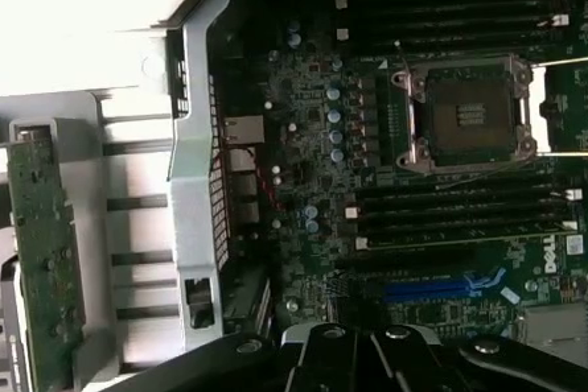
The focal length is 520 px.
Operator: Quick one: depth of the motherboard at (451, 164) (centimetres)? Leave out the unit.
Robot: 35.4
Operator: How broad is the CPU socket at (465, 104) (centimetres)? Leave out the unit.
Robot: 8.2
